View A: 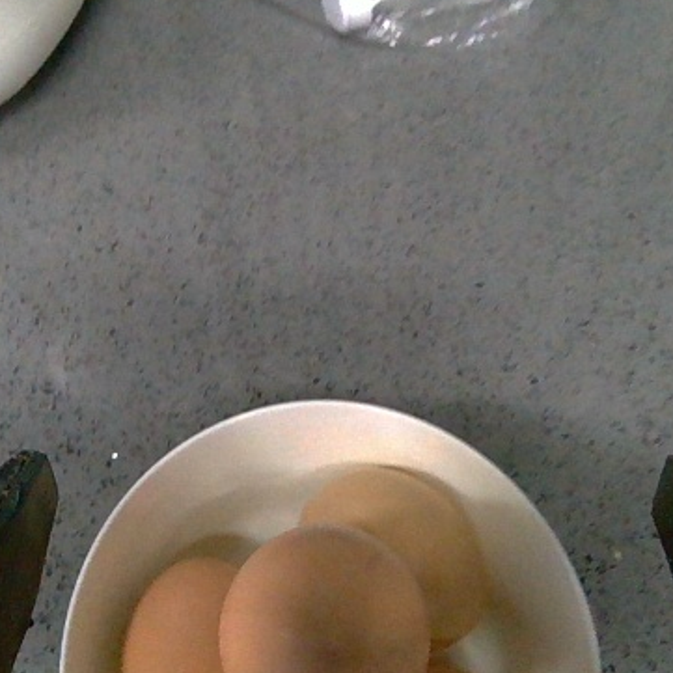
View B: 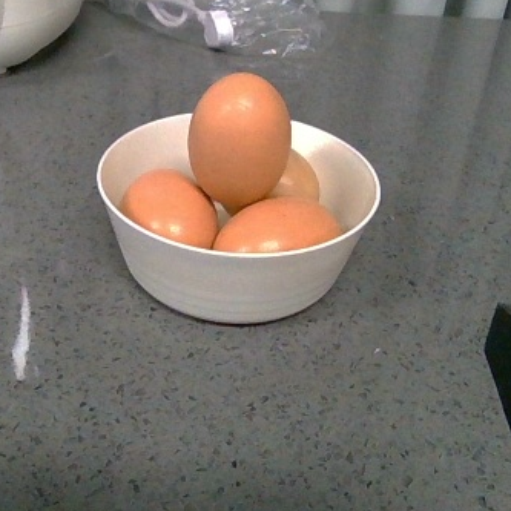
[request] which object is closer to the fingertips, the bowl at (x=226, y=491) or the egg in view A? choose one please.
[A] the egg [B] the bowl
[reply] [A]
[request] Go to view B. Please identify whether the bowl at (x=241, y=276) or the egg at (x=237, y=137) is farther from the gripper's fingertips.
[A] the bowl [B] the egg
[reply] [B]
